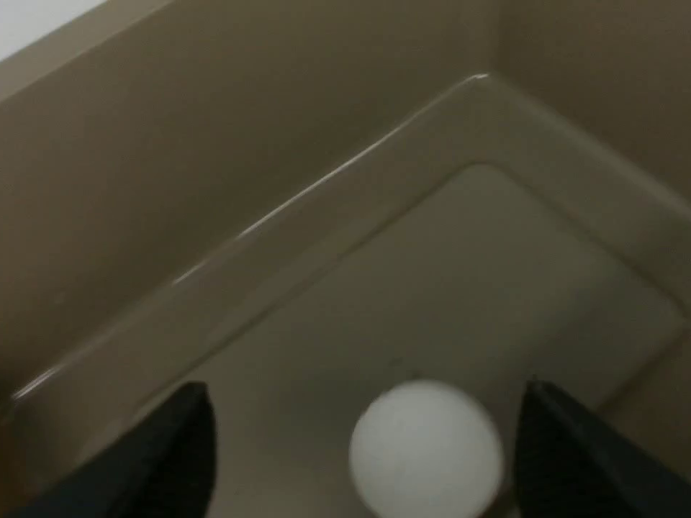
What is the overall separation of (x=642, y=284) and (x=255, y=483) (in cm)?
14.5

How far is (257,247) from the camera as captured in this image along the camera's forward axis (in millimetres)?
251

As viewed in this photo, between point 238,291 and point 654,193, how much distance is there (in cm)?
15.6

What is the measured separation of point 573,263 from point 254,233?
120 millimetres

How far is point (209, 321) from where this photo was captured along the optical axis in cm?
23.5

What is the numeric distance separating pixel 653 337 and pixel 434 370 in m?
0.07

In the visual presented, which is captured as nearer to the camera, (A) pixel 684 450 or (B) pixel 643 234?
(A) pixel 684 450

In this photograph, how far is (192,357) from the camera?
0.23 m

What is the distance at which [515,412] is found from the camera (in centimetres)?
20.6

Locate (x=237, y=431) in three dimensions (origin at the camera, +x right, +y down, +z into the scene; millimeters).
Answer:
(-35, 56, 212)

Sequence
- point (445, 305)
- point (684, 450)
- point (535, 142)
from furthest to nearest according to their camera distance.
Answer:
1. point (535, 142)
2. point (445, 305)
3. point (684, 450)

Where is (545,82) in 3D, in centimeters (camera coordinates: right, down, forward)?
(7.8, -6.9, 25.5)

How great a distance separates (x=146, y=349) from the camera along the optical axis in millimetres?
233

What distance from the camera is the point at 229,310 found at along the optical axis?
9.31 inches

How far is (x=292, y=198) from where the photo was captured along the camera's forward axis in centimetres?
26.2

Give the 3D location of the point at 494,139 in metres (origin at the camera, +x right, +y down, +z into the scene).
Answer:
(0.061, -0.049, 0.266)

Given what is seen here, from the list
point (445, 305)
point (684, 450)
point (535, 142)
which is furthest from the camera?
point (535, 142)

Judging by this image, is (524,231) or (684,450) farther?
(524,231)

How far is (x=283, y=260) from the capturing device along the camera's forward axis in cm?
24.5

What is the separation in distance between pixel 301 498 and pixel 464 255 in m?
0.10

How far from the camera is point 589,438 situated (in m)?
0.09

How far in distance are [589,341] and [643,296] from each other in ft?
0.09
